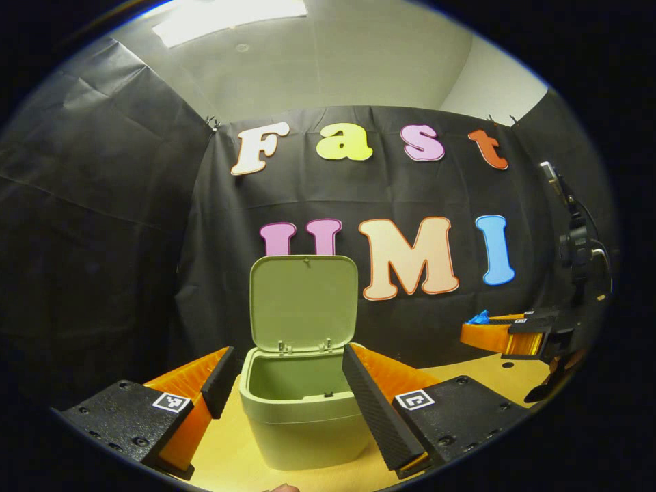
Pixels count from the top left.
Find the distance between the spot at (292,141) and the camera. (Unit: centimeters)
83.5
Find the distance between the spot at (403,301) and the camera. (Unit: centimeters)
68.6
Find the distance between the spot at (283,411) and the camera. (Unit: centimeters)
17.0
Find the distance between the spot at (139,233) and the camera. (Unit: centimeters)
50.4
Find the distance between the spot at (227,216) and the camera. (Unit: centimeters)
81.7
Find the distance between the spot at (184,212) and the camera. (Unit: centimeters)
75.2
